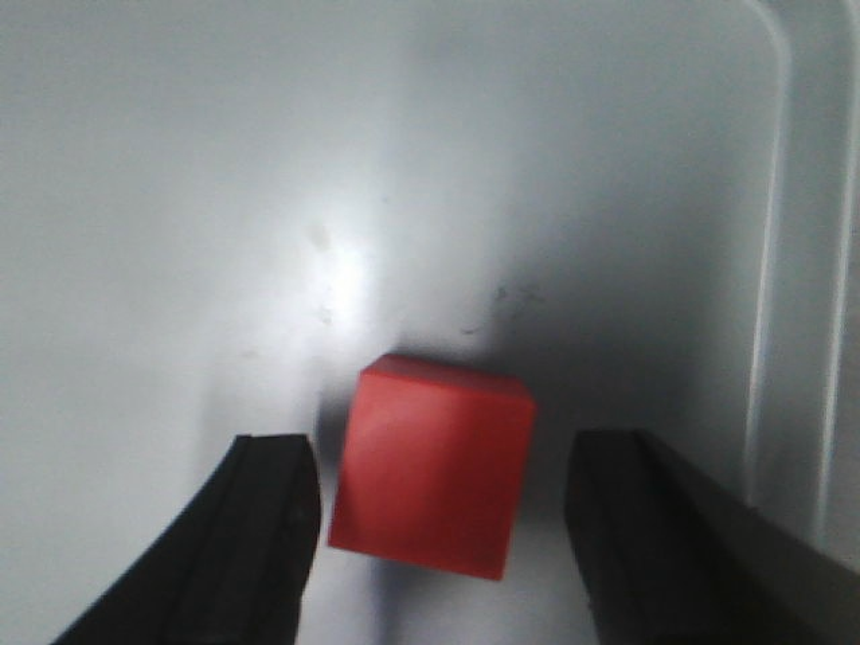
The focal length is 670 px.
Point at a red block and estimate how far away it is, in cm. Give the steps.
Position in the image: (433, 465)
Edges: (343, 446), (522, 482)
Size in the image = √((522 − 343)² + (482 − 446)²) = 183 px
True size ≈ 3.4 cm
Distance from the camera = focal length × true size / size in the image = 670 × 3.4 / 183 = 12.4 cm
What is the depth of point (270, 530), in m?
0.088
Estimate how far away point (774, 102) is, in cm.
15.5
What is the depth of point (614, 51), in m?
0.157
